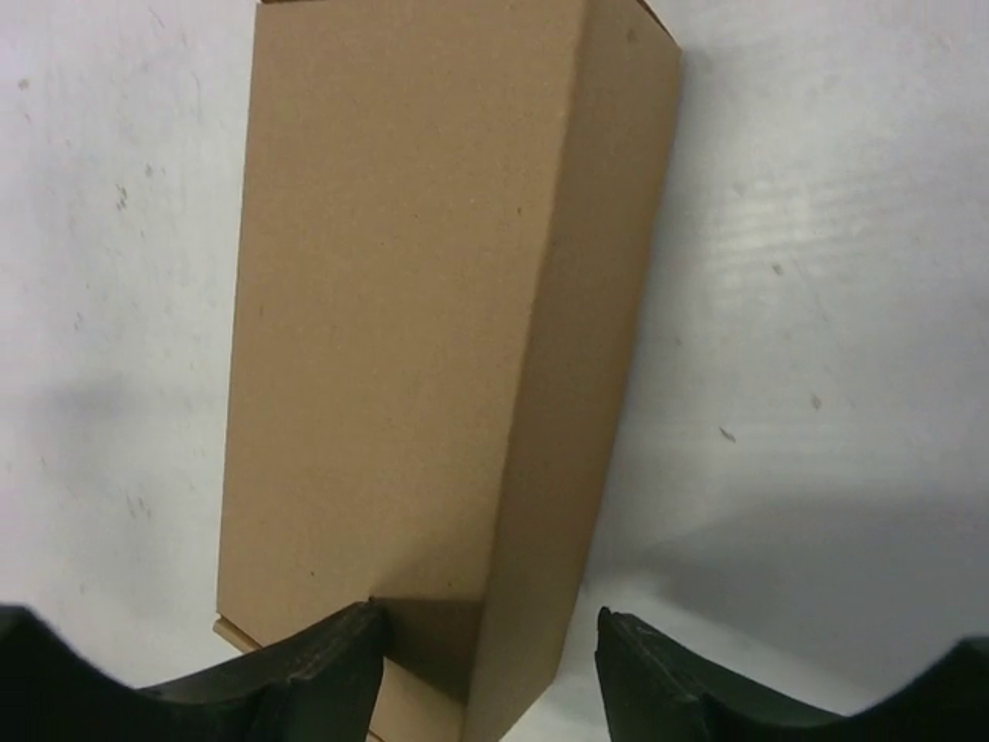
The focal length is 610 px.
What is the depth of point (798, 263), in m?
0.131
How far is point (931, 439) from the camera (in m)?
0.121
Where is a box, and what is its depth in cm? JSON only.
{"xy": [458, 155], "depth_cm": 11.3}
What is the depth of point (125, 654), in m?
0.318
